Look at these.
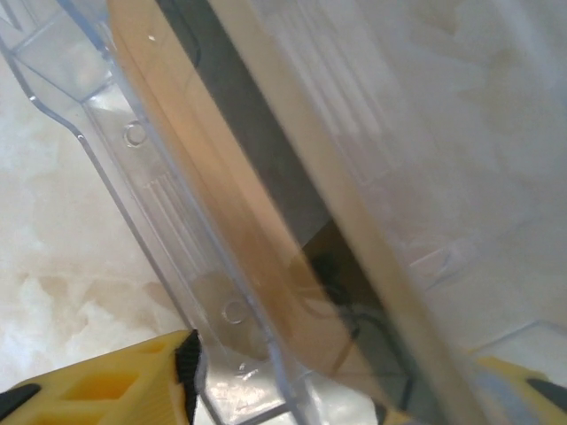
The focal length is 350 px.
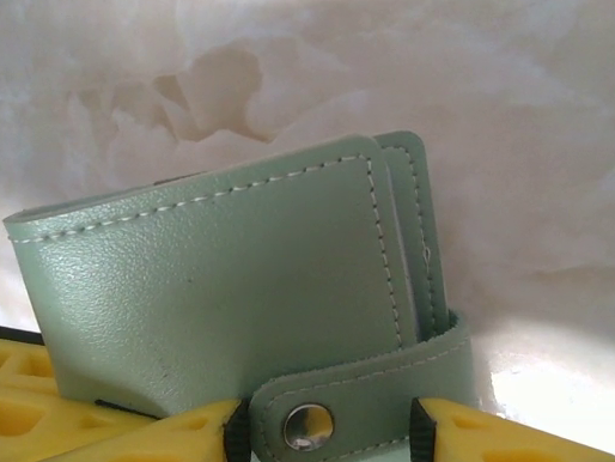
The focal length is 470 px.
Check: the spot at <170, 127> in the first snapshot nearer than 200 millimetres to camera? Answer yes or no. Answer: Yes.
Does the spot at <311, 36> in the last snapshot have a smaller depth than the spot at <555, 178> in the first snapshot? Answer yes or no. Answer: No.
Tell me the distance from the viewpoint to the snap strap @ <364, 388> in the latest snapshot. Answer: 90 millimetres.
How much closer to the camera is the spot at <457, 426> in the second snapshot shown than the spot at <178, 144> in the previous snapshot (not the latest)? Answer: 31 millimetres.
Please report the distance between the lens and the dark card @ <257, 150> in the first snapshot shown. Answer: 104 millimetres.
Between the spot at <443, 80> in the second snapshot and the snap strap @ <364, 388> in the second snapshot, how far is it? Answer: 74 millimetres.
